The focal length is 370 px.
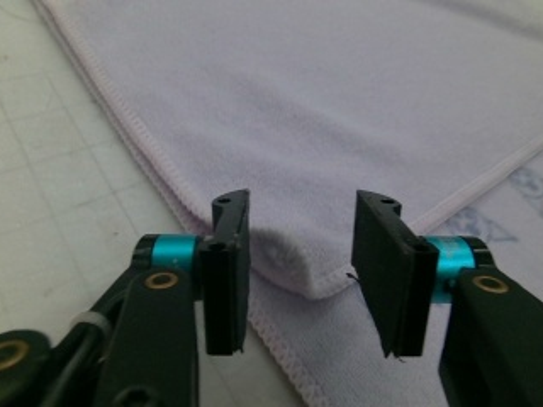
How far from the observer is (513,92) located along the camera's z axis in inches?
9.17

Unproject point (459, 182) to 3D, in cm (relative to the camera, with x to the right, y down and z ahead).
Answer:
(8.6, -1.0, 16.9)

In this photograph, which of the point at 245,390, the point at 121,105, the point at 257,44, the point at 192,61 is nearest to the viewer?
the point at 245,390

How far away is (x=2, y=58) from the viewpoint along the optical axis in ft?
0.501

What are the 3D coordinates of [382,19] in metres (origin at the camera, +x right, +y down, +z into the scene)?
(0.077, -0.127, 0.255)

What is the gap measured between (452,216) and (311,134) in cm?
6.9

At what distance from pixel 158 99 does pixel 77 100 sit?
3.2cm

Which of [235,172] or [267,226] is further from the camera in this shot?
[235,172]

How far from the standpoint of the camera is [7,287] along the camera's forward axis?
0.329 feet

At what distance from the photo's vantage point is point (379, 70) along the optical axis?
213 mm

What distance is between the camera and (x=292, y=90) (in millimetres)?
183

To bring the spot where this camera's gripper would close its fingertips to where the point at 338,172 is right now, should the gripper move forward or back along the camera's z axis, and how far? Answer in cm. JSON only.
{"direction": "forward", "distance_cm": 4.2}

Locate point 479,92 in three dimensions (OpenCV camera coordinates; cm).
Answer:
(12.6, -6.7, 22.3)

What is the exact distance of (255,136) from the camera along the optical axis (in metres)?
0.158

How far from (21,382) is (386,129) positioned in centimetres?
17.1

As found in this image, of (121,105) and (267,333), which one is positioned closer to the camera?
(267,333)

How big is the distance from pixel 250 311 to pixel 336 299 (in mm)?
28

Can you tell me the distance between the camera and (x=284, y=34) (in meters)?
0.214

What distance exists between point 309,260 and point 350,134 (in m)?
0.083

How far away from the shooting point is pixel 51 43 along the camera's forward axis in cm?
16.5

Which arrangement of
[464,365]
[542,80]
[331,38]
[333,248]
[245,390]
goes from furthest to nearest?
1. [542,80]
2. [331,38]
3. [333,248]
4. [245,390]
5. [464,365]

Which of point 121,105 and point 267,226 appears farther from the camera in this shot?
point 121,105

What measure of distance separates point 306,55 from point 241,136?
80mm

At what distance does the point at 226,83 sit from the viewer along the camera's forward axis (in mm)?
175

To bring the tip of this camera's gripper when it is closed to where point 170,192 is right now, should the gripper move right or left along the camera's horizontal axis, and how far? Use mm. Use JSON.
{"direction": "left", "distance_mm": 44}

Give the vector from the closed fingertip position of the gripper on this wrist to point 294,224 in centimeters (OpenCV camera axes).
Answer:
(0.0, 0.0, 2.0)

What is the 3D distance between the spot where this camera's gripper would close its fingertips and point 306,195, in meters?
0.033
